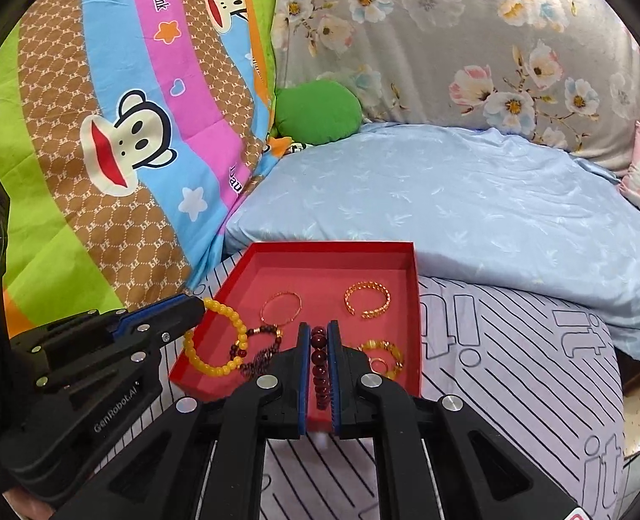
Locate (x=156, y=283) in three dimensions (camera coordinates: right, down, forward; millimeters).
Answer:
(-254, 35, 348)

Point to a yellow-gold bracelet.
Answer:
(380, 354)

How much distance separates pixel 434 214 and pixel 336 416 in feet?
1.337

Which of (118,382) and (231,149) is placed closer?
(118,382)

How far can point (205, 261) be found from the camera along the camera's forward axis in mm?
459

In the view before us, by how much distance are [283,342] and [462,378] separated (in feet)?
0.676

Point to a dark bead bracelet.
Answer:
(261, 354)

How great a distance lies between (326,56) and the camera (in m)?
0.820

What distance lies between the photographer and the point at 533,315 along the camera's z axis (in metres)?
0.248

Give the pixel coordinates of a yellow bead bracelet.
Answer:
(215, 337)

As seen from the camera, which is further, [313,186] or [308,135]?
[308,135]

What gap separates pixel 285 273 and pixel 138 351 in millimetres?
314

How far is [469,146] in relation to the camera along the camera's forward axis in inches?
27.27

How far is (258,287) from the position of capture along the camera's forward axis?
1.252ft

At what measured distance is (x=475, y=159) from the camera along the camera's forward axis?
60.8 centimetres

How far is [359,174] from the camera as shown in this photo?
579 millimetres

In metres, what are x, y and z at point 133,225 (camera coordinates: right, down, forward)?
(-0.292, -0.055, 0.330)

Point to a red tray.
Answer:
[329,247]

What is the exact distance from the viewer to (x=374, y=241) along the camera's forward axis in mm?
370

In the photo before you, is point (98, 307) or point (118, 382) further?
point (98, 307)

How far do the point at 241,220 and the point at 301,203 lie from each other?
4.76 inches
